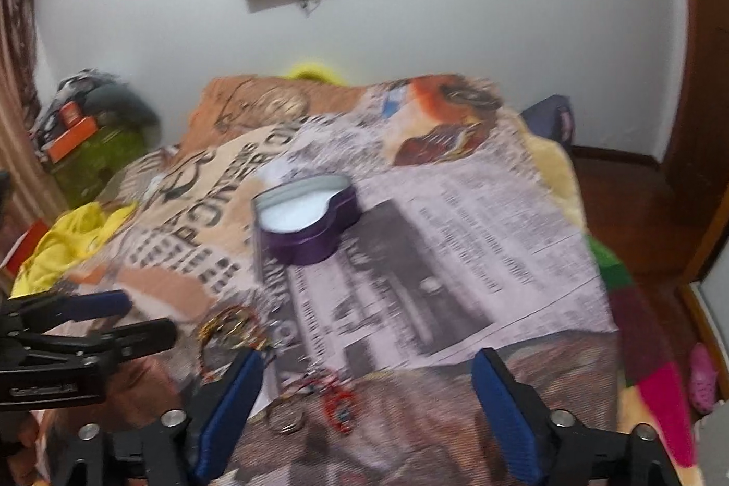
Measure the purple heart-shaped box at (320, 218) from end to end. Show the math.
Physical span ≈ 9.4 cm
Endpoints: (256, 233), (360, 209)
Apparent span = √((360 − 256)² + (233 − 209)²) = 107 px
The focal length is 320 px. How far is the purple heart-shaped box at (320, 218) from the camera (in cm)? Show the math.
Distance = focal length × physical span / apparent span = 320 × 9.4 / 107 = 28.1 cm
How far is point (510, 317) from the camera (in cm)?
18.5
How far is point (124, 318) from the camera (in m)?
0.193
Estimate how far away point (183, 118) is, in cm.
139.1
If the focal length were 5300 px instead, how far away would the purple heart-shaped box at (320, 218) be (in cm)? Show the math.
Distance = focal length × physical span / apparent span = 5300 × 9.4 / 107 = 465.6 cm
